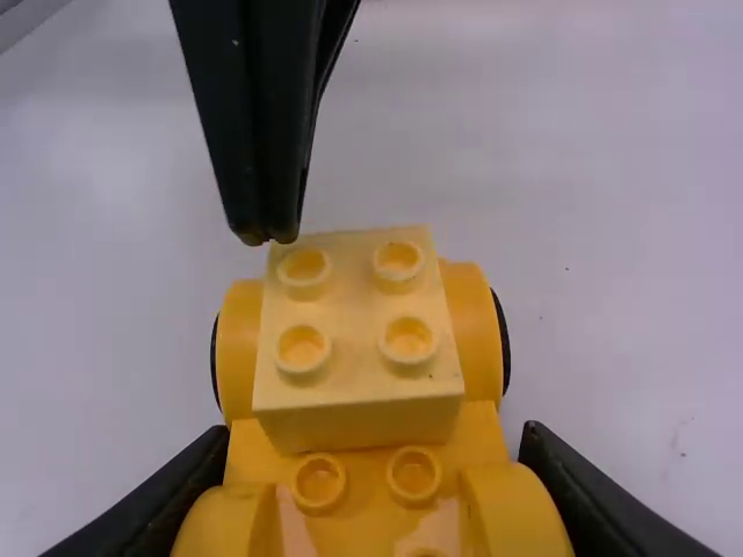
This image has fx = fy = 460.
**In this picture, the yellow car is left of the gripper or right?
(A) left (B) right**
B

**Gripper frame: the pale yellow block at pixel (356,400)'s up/down offset from the tool axis?
(A) up: 1 in (B) down: 1 in**
A

**Self-check: in my camera frame, up or down to aim at the yellow car?
(A) down (B) up**
B

